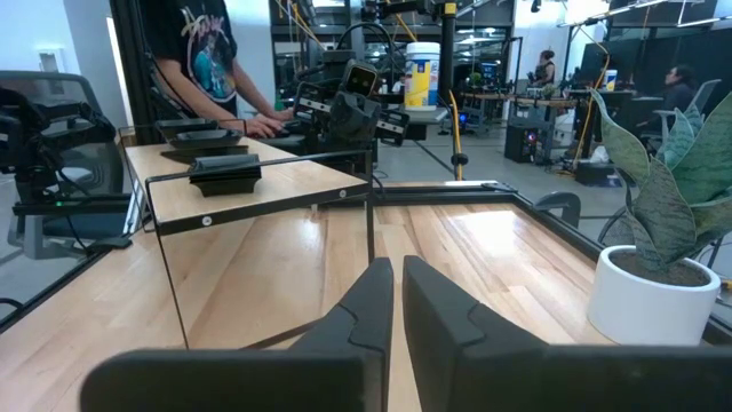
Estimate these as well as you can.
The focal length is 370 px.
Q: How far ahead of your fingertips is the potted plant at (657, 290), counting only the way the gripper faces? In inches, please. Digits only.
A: 7.4
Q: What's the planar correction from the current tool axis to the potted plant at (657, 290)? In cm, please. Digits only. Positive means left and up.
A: [-25.4, -12.9]
